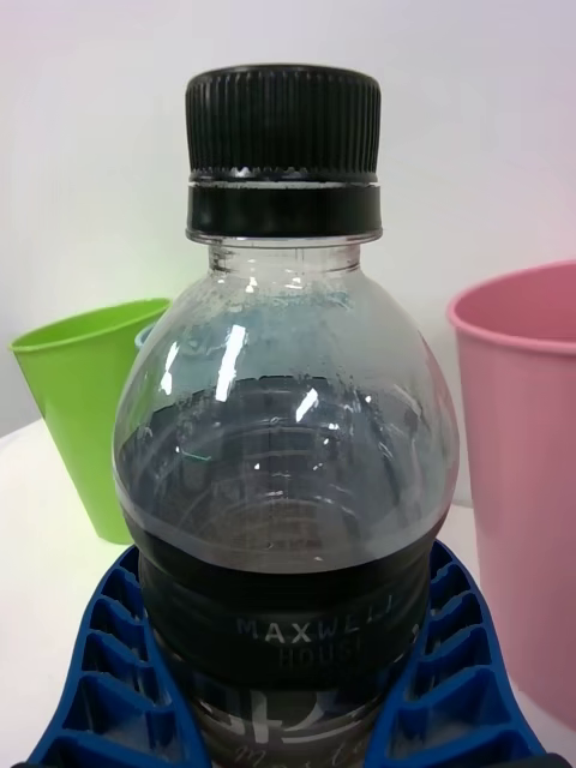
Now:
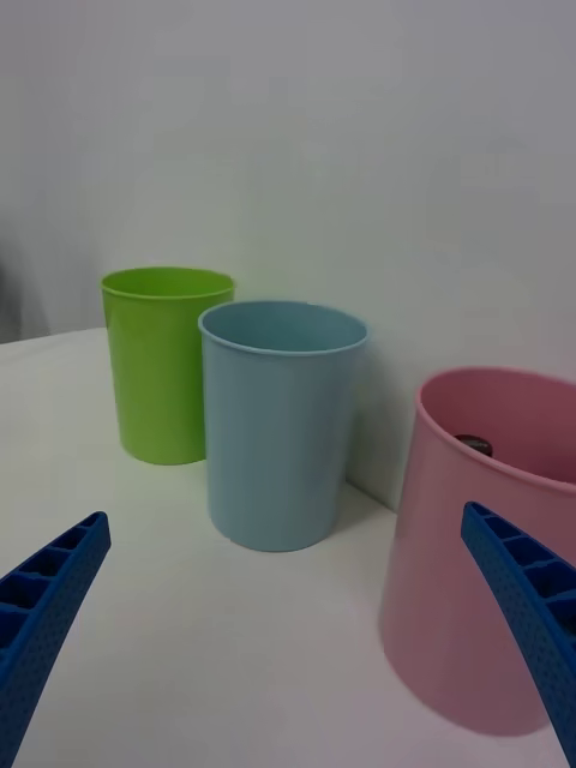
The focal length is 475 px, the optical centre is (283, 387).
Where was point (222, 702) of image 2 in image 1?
out of view
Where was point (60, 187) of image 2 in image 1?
out of view
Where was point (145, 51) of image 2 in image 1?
out of view
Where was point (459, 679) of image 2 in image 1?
out of view
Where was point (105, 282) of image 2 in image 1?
[18, 342]
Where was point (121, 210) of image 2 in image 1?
[29, 280]
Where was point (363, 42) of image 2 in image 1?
out of view
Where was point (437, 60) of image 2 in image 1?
out of view
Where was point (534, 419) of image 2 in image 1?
out of view
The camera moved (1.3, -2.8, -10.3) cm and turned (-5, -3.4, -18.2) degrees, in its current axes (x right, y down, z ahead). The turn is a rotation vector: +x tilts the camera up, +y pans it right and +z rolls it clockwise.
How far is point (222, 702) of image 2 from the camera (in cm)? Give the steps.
In image 1: out of view, so can't triangulate
Depth by eye ≈ 34.2 cm
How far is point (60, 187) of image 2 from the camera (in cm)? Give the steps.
In image 1: out of view, so can't triangulate
Depth by eye ≈ 108.4 cm
